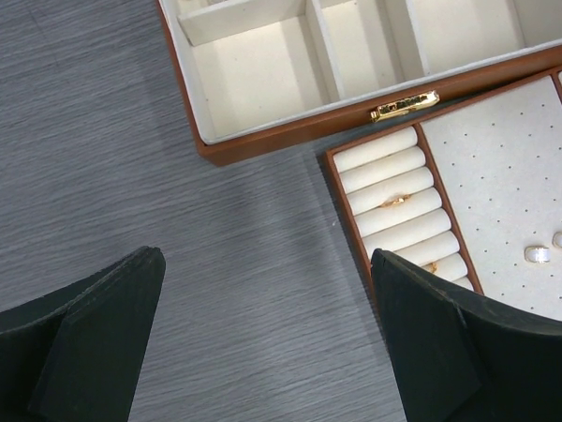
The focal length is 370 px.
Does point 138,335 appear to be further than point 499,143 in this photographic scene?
No

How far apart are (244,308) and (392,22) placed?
215mm

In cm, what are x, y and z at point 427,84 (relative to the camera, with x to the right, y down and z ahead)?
(7.8, -6.7, 19.5)

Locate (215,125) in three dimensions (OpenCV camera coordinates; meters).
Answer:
(-0.045, -0.059, 0.252)

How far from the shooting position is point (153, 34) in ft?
0.831

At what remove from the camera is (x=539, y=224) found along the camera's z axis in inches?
9.07

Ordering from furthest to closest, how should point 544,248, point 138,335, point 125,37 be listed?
point 125,37
point 544,248
point 138,335

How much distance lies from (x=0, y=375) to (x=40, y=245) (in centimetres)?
22.9

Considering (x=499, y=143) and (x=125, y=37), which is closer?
(x=499, y=143)

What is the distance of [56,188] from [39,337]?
21.9 centimetres

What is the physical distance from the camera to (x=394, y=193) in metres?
0.233

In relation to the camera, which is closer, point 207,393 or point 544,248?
point 544,248

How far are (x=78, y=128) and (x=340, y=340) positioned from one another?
0.235 meters

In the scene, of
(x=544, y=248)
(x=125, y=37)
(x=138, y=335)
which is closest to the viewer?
(x=138, y=335)

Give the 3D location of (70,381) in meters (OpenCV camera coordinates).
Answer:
(-0.047, 0.038, 0.080)

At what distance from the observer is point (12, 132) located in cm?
25.3

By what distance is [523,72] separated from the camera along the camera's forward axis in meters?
0.217

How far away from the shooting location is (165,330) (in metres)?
0.254

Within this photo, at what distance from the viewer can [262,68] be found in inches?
9.83

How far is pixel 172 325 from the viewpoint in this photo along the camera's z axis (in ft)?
0.832

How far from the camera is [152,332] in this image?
253 millimetres

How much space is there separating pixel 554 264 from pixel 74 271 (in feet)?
1.037

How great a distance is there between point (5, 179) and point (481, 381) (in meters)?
0.301
